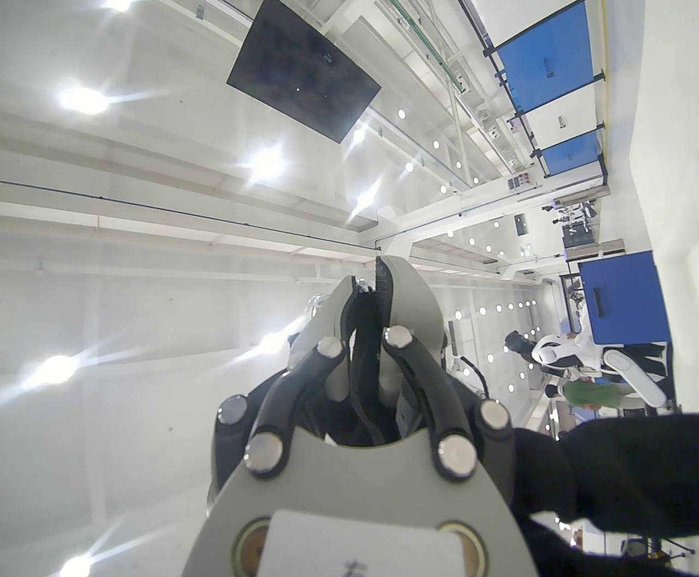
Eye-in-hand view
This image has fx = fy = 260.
What's the camera depth reading for pixel x=421, y=83?
The camera is 4.70 meters from pixel x=421, y=83.
From this vantage point, how far off is pixel x=584, y=391?
That's 2.41 meters.
Work out how far pixel x=259, y=375 is from the camera's viewpoint.
Roughly 3.23 meters.
What is the distance between the camera and pixel x=135, y=365?
It's about 2.37 meters away.
Estimate the camera's range to pixel x=344, y=182.
It's 4.38 meters away.
Length of the straight line joining pixel x=259, y=375 and pixel x=344, y=182?
Roughly 3.21 meters in a straight line.
For pixel x=134, y=346 and pixel x=526, y=312, which is farther from the camera?
Pixel x=526, y=312 sits farther back.
